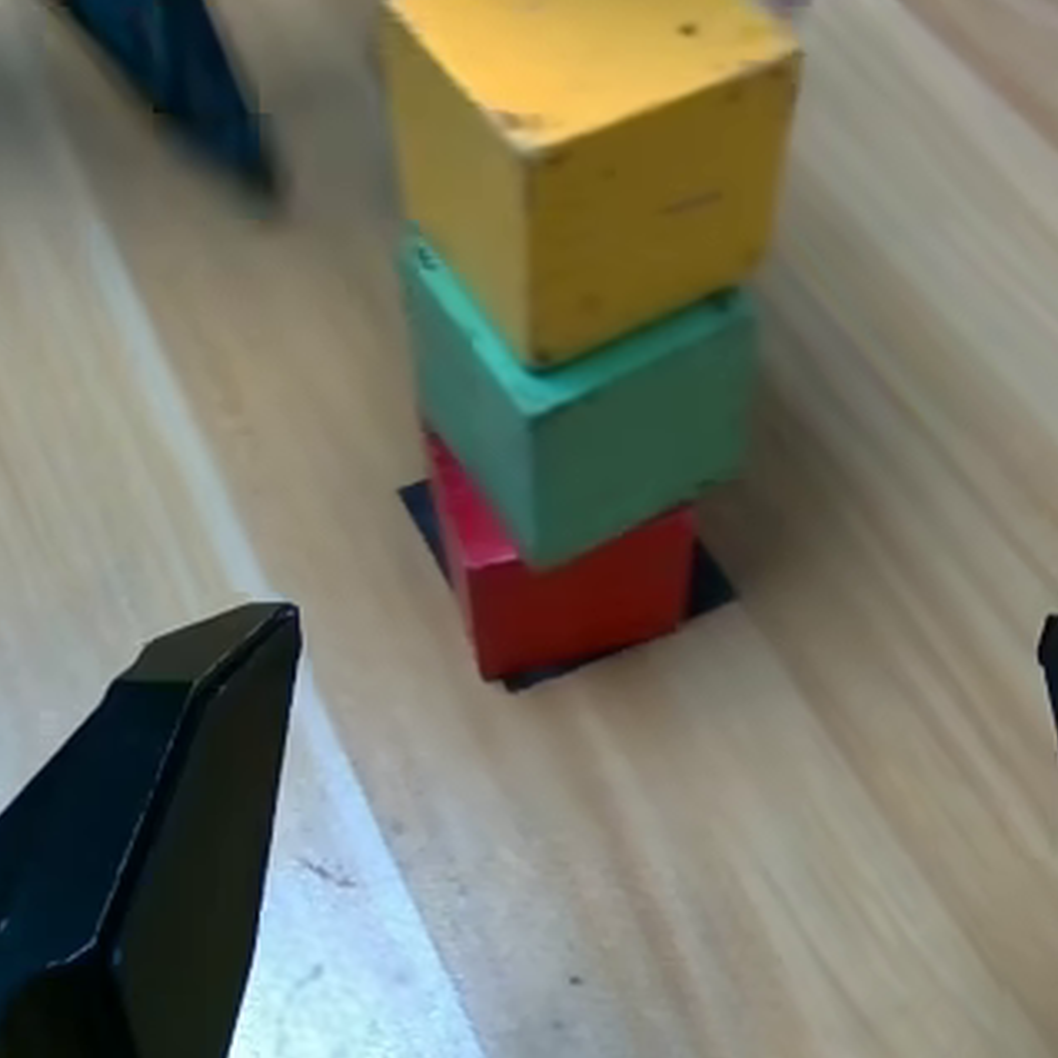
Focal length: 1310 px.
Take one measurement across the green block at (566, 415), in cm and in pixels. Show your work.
Actual size ≈ 5.4 cm
Endpoints: (416, 389), (744, 446)
Apparent size = sqrt((744 - 416)^2 + (446 - 389)^2) = 333 px
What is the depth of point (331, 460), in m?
0.274
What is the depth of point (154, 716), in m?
0.098
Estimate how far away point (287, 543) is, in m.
0.263
